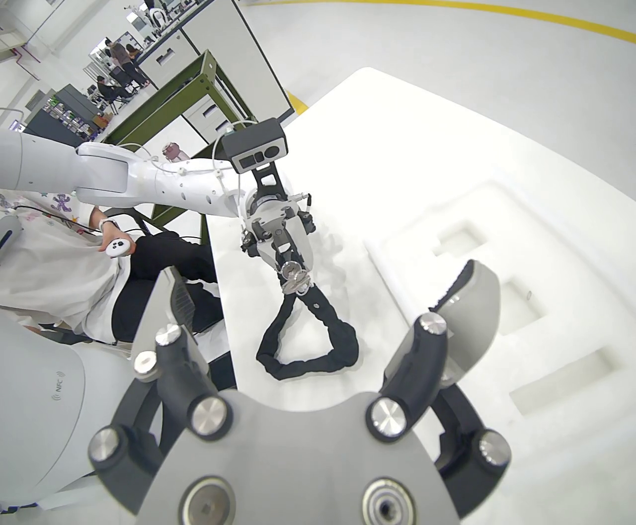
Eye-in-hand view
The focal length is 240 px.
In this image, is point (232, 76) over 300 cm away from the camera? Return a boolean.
False
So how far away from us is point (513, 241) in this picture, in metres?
Roughly 0.269 m
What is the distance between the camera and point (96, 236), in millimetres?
Roughly 749 mm
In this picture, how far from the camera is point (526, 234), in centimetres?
Roughly 26.5 cm
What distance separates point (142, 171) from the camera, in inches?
Roughly 16.0 in
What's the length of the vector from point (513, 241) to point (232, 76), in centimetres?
Roughly 209.9 cm
